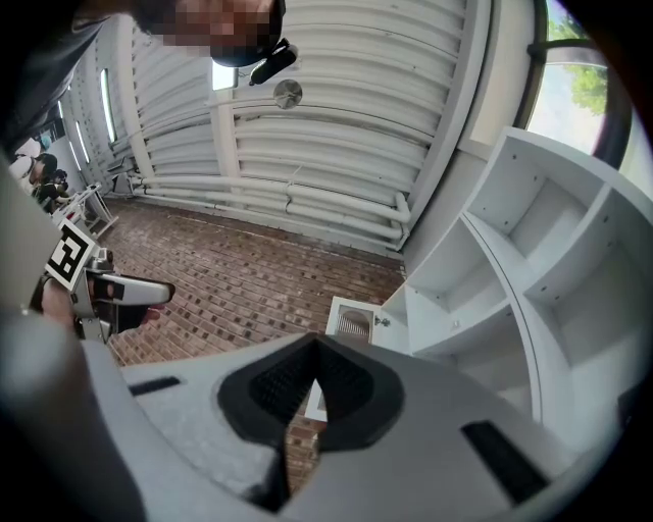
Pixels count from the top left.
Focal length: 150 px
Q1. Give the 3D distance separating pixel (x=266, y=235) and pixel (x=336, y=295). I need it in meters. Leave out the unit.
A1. 0.838

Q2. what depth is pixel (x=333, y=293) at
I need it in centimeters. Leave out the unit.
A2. 107.3

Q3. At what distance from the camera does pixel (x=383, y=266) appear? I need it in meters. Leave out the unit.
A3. 1.313

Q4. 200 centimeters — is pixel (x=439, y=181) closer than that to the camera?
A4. yes

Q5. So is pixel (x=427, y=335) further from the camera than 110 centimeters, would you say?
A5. no

